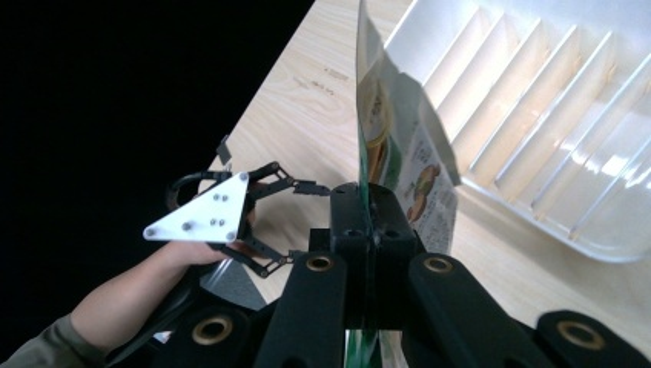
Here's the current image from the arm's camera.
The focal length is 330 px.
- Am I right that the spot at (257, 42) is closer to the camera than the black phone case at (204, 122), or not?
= Not in this picture.
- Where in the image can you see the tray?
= (553, 115)
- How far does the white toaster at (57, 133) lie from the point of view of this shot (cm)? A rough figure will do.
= Not visible.
